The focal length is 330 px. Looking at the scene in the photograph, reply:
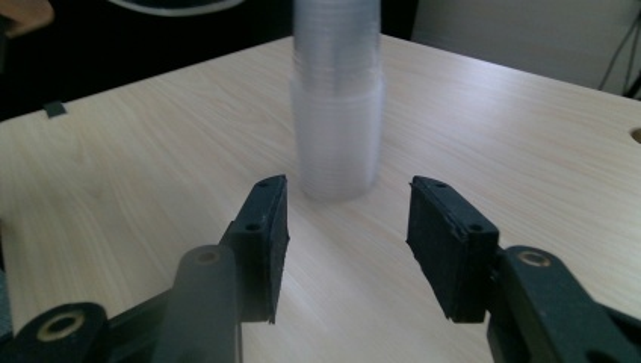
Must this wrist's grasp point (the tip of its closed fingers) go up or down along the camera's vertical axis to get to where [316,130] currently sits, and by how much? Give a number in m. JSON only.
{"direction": "up", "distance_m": 0.043}

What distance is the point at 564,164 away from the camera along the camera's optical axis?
300mm

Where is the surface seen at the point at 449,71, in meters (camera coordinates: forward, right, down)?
(0.471, 0.187, -0.157)

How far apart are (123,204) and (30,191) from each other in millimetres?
101

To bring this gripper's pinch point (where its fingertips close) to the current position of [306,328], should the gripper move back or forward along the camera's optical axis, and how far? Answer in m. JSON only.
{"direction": "forward", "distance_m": 0.082}

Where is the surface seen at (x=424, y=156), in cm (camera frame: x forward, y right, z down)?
(31.9, 10.1, -2.4)

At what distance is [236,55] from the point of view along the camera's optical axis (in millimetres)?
561

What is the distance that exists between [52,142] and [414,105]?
1.386ft

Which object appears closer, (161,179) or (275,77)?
(161,179)

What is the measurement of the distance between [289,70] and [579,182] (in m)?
0.387

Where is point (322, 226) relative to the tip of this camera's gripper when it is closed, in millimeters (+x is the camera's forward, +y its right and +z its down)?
(142, -7, 28)

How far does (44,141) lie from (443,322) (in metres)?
0.445

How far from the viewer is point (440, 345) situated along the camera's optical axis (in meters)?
0.183

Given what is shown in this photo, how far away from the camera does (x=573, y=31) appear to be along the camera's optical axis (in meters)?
1.182

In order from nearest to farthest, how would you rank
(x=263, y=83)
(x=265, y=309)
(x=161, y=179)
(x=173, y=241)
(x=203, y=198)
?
(x=265, y=309) < (x=173, y=241) < (x=203, y=198) < (x=161, y=179) < (x=263, y=83)

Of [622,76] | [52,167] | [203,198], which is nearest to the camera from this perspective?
[203,198]

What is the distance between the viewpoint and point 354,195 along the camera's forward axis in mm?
275

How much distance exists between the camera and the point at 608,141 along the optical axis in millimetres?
325

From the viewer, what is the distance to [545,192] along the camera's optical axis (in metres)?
0.273

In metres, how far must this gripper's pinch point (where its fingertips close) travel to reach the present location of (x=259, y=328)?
0.125

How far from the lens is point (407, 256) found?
23.0cm

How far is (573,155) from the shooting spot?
0.310m

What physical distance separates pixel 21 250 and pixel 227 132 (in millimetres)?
203

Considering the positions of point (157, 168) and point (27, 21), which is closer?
point (27, 21)

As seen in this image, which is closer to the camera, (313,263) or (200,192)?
(313,263)

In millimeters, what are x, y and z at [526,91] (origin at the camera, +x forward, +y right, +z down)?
(415, 263, -114)

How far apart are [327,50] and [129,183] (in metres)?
0.225
